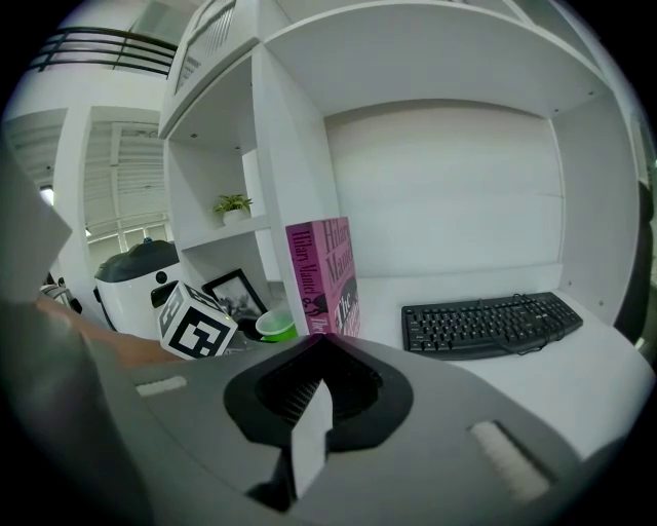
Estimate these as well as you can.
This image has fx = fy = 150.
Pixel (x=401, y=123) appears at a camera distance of 0.270 meters.
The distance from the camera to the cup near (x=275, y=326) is 0.265 meters.
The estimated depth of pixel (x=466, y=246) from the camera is 0.305 meters.
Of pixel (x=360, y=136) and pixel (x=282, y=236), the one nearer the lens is pixel (x=282, y=236).
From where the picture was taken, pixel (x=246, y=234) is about 0.409 meters away.
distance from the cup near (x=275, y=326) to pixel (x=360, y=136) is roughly 0.457 meters
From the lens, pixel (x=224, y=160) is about 0.319 meters away.
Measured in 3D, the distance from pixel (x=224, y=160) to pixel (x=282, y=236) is 0.368 meters.
